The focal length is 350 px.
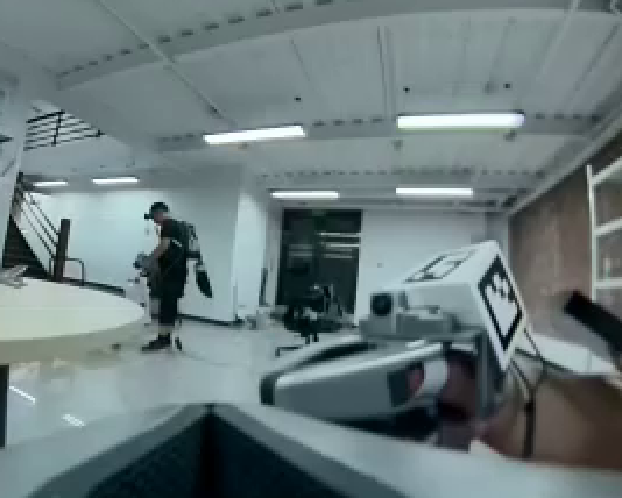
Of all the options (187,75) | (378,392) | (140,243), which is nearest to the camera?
(378,392)

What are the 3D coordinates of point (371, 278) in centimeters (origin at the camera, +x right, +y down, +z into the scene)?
(112.4, 53.6, 673.5)

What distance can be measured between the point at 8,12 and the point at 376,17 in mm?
2959

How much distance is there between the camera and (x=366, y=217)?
6740 mm

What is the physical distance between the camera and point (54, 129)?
481.4 centimetres

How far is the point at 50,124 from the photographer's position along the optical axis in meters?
4.807

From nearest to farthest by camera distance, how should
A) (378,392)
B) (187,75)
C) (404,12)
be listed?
(378,392)
(404,12)
(187,75)

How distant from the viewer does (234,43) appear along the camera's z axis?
2508mm

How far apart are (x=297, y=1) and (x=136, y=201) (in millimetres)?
4326

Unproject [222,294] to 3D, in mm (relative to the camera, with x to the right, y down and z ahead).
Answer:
(-1391, 748, 5523)

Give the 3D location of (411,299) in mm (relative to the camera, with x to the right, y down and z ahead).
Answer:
(68, 34, 246)

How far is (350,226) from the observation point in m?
6.589

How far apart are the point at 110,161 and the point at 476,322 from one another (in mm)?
6100

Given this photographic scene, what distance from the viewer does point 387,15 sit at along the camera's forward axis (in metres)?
2.236

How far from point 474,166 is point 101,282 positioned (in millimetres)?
6493

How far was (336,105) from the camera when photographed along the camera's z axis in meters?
3.966

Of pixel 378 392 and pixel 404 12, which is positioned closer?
pixel 378 392

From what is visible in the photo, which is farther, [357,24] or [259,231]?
[259,231]

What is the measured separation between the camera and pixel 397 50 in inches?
113.48

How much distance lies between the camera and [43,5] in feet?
6.115

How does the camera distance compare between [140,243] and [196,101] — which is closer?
[196,101]

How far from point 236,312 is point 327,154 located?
2900mm

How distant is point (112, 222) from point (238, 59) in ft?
12.608
